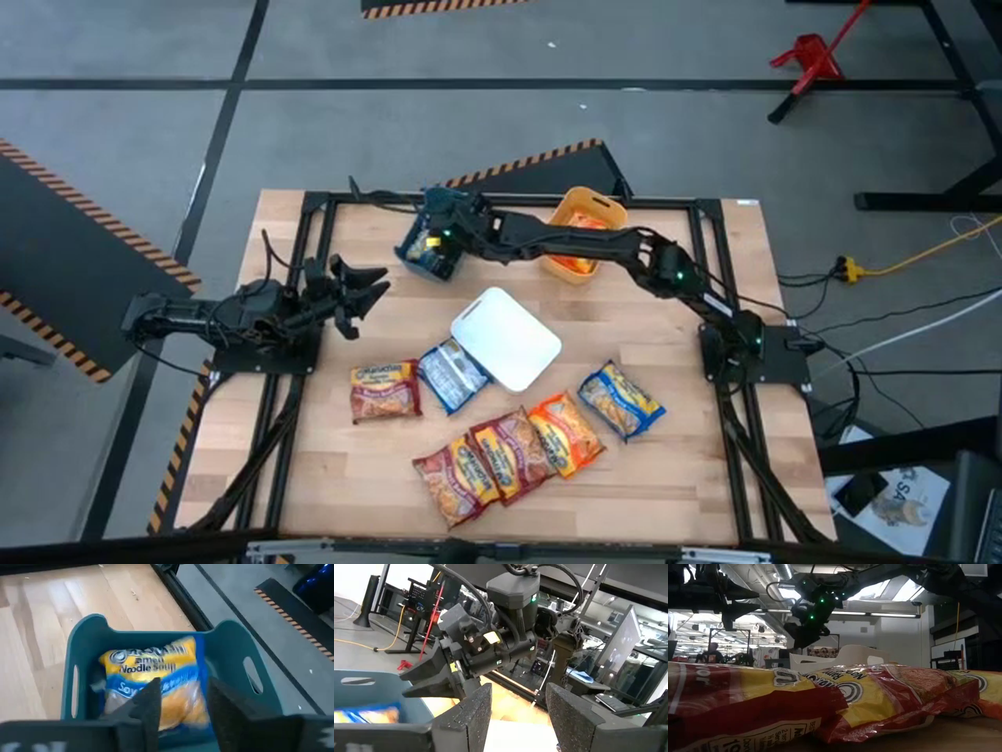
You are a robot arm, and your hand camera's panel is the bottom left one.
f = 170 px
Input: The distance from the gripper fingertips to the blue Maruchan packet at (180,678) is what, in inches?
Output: I'd put it at 3.9 inches.
